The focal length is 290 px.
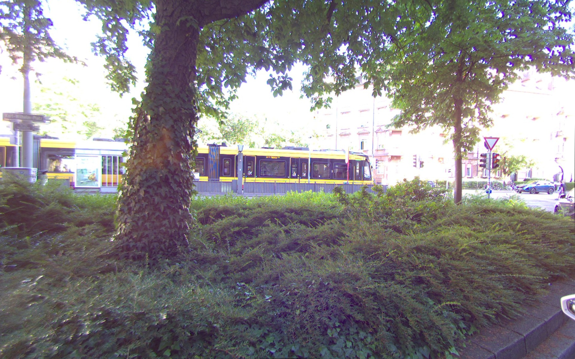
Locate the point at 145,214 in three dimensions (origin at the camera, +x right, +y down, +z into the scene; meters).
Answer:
(-1.61, 0.35, 3.30)

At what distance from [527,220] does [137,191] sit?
625cm

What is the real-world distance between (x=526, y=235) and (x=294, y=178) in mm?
18200

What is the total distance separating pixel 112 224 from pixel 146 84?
1558 millimetres

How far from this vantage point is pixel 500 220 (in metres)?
5.26

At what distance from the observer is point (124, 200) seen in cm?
322

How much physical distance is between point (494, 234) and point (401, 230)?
1278 mm

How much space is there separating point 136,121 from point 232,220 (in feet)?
6.85

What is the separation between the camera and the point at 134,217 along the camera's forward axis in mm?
3223

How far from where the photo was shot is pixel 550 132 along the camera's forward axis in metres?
50.8

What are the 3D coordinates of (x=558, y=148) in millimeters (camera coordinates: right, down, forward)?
(47209, -5665, 51860)

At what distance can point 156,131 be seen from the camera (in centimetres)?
324

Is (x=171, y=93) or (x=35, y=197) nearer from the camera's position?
(x=171, y=93)

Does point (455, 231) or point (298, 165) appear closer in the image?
point (455, 231)

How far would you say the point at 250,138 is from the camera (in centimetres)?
3530

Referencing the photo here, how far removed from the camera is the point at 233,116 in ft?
121

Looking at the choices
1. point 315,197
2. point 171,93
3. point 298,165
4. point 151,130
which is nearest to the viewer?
point 151,130

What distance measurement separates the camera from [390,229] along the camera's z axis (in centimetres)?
483

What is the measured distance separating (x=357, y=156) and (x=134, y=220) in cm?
2190

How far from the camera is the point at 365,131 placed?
47.6 meters

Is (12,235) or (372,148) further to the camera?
(372,148)

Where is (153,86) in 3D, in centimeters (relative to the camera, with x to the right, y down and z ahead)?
(-156, -105, 337)

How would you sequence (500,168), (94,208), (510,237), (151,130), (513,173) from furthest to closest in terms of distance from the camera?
(513,173)
(500,168)
(94,208)
(510,237)
(151,130)
